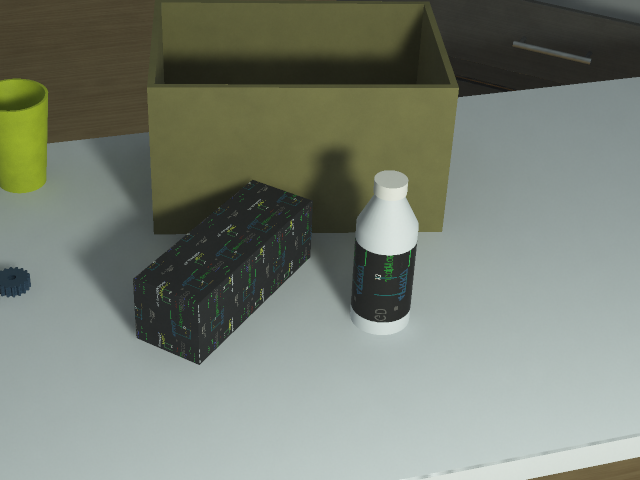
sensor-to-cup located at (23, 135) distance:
1.274m.
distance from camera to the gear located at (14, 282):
1.174m.
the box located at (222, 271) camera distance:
1.104m.
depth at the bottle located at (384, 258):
1.098m.
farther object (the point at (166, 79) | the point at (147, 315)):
The point at (166, 79).
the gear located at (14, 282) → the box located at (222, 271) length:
0.216m.
